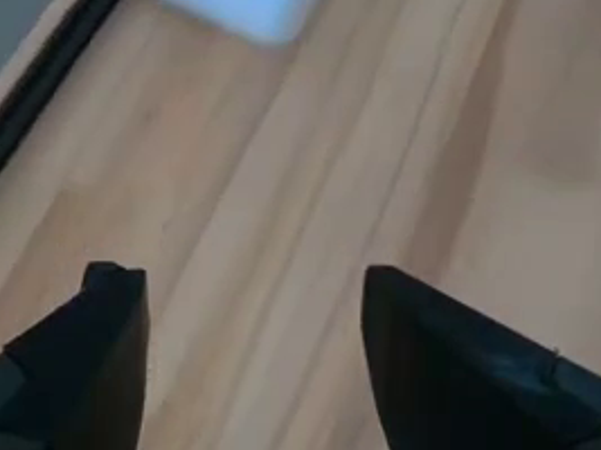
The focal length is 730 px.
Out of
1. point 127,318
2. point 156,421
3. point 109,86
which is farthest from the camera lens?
point 109,86

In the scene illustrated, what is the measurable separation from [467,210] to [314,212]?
99mm

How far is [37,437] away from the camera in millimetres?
58

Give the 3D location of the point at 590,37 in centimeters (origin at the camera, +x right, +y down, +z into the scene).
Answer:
(20.9, -13.8, 55.4)

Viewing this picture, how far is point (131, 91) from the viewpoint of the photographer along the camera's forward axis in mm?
477

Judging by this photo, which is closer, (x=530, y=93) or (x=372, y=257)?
(x=372, y=257)

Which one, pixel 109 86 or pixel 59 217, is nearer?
pixel 59 217

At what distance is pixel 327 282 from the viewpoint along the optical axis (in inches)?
17.82

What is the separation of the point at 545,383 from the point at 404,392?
2.4cm

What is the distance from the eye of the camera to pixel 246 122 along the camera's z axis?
48.3cm

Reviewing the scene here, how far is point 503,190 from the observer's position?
0.50 metres

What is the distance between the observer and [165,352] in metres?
0.42

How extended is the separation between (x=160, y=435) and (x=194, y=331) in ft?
0.20

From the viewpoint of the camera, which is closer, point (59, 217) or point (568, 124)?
point (59, 217)

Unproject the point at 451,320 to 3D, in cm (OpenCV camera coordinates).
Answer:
(1.7, 1.1, 8.9)

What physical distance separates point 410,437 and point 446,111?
438 mm

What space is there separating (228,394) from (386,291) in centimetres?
33.5

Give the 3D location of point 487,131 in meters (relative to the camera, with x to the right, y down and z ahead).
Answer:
(0.124, -0.064, 0.510)

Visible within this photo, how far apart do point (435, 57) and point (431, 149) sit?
0.07 metres

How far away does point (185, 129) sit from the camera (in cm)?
47.3

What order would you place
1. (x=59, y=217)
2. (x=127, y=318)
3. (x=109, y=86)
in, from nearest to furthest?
(x=127, y=318), (x=59, y=217), (x=109, y=86)

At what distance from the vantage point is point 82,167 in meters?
0.45

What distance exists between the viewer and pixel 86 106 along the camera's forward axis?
46.8 centimetres
